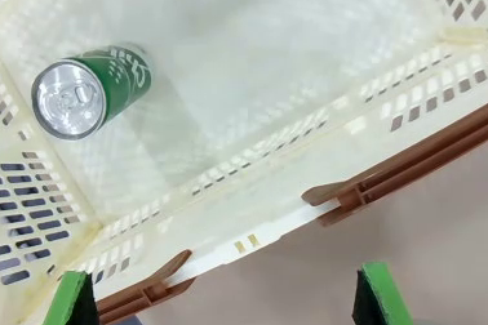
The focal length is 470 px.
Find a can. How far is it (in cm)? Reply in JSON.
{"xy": [88, 88], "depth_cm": 27.5}
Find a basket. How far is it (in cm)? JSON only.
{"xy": [349, 4], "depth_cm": 36.5}
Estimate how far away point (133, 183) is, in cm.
43.1
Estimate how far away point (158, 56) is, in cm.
39.9
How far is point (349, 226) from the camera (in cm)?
41.7
